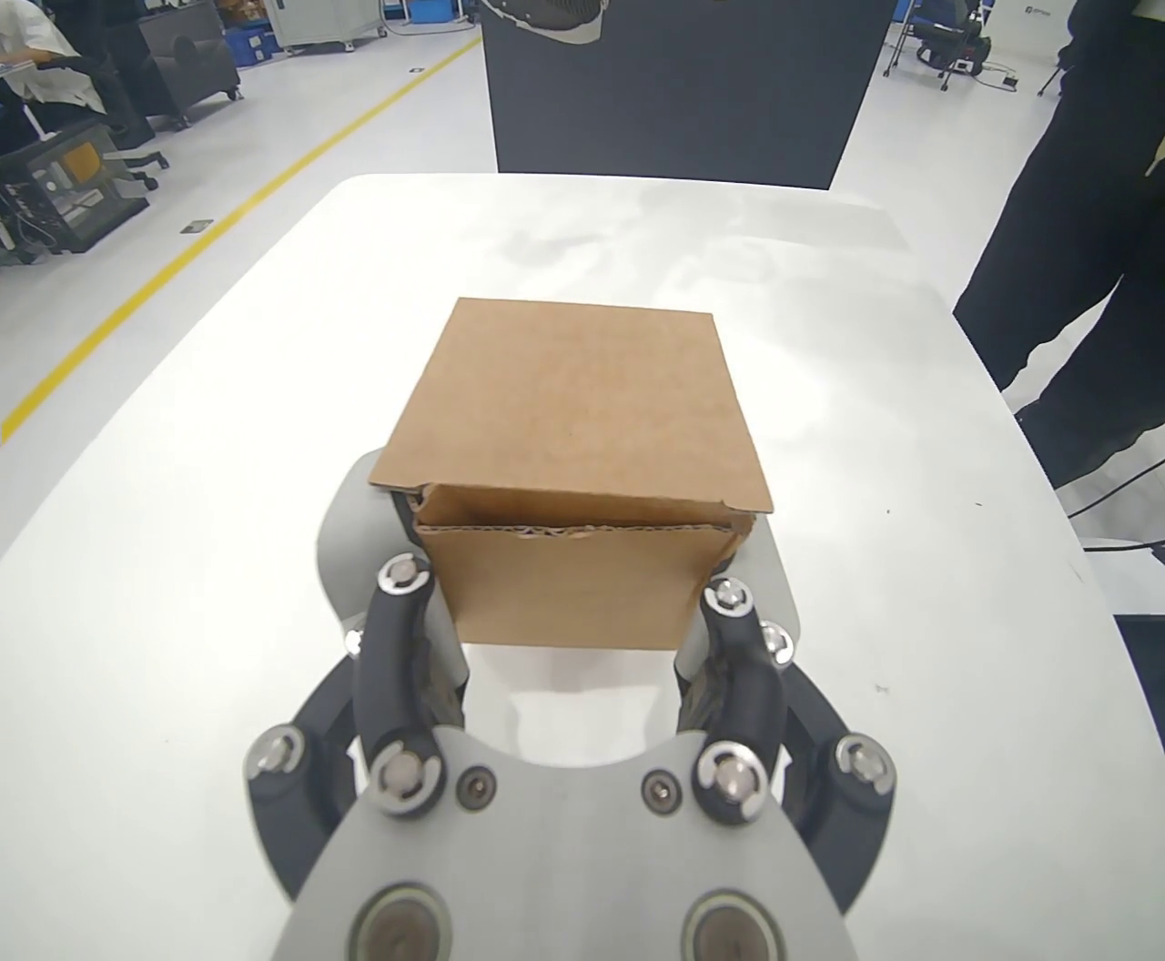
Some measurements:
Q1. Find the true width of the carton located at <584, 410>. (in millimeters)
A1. 84 mm

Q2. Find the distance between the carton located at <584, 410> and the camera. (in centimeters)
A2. 10.5 cm

